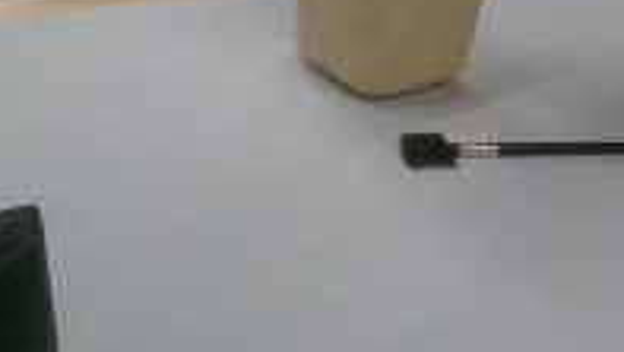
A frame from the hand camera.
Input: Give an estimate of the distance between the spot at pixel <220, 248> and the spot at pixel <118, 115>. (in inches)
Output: 4.4
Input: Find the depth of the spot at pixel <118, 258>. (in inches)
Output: 9.9
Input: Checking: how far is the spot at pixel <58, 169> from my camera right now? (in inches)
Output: 11.6
